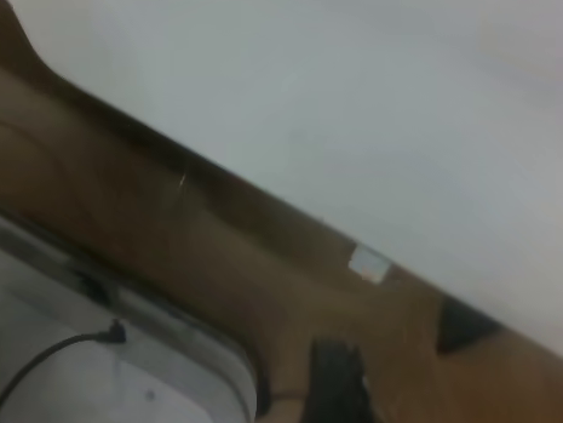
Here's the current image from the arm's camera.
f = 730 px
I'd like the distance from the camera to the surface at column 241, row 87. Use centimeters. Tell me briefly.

39.1 cm from the camera.

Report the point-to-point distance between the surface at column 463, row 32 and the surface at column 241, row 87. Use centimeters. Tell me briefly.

Looks like 11.8 cm.

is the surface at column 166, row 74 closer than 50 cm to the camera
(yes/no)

yes

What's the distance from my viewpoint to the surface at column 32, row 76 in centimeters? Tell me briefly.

I'd estimate 42.4 cm.

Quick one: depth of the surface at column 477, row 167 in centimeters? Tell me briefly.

About 38.5 cm from the camera.

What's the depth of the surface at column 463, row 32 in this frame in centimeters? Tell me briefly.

Roughly 38.7 cm.

